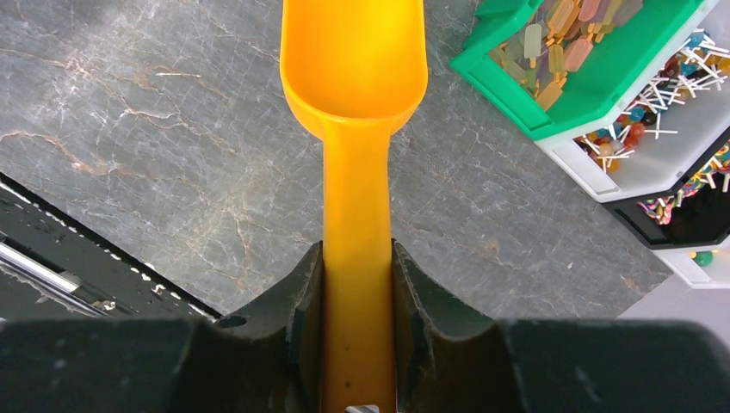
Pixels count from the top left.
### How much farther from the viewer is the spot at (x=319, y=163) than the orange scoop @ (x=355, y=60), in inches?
around 7.8 inches

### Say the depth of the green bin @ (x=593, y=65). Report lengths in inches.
around 13.0 inches

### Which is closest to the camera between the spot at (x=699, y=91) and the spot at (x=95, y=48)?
the spot at (x=95, y=48)

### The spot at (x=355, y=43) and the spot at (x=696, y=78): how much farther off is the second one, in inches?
around 7.8 inches

